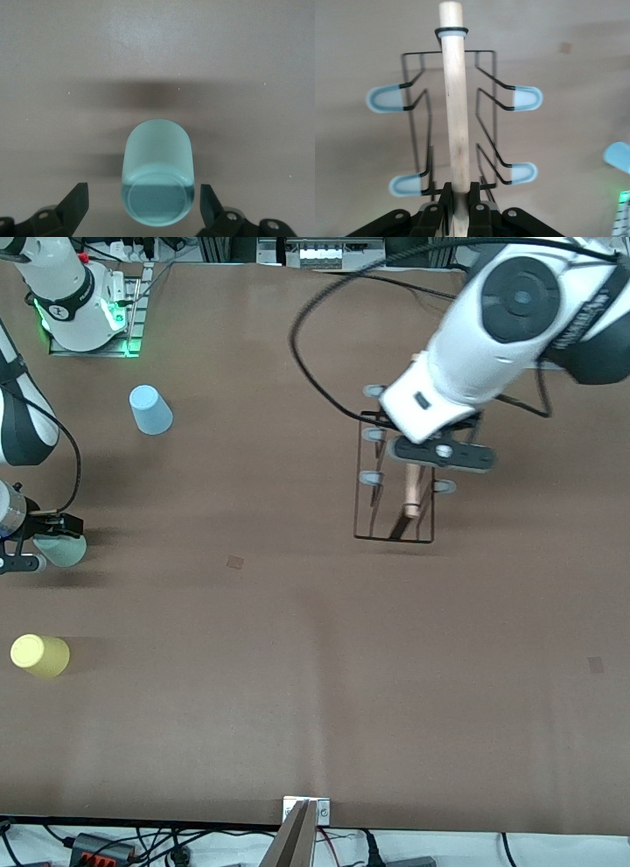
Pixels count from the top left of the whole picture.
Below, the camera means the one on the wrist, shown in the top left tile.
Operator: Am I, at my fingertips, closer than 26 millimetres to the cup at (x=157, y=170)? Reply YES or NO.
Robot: NO
